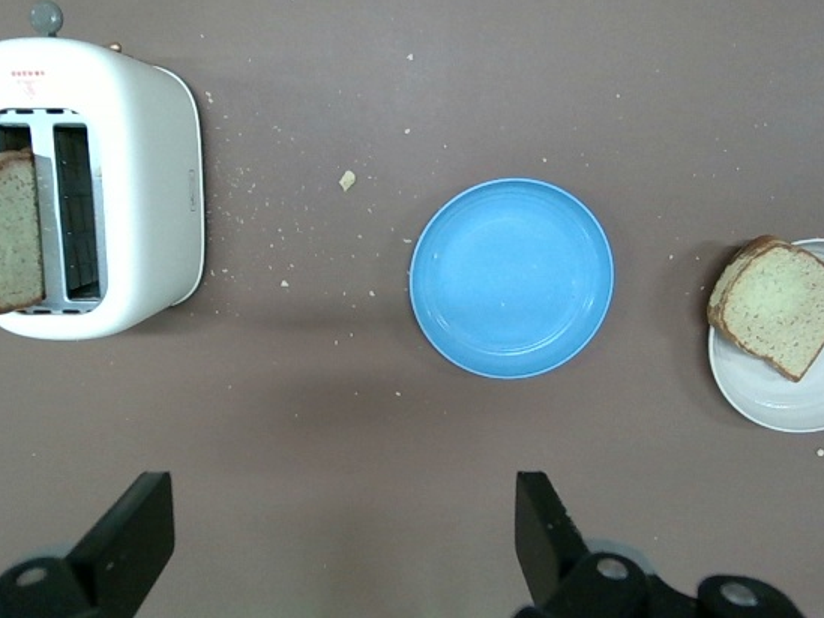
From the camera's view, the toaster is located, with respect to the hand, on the left.
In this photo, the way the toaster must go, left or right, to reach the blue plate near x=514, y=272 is right.
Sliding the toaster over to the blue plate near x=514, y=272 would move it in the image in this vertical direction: down.
